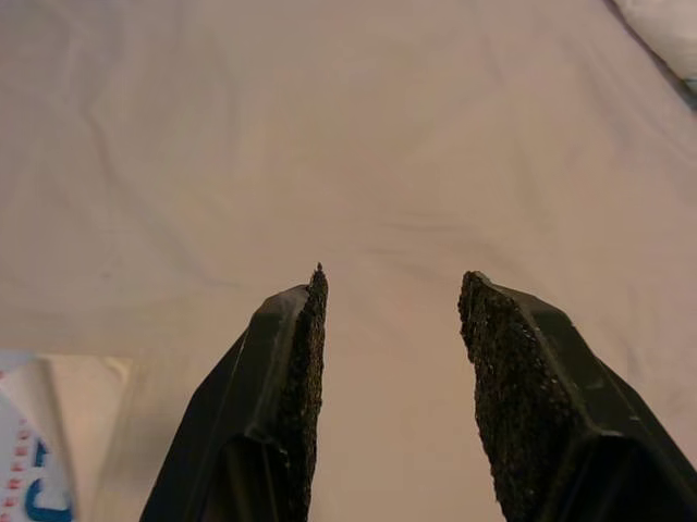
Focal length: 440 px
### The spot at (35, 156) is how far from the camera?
Approximately 449 mm

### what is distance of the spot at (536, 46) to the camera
Approximately 539 mm

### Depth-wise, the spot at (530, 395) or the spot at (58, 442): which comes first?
The spot at (530, 395)

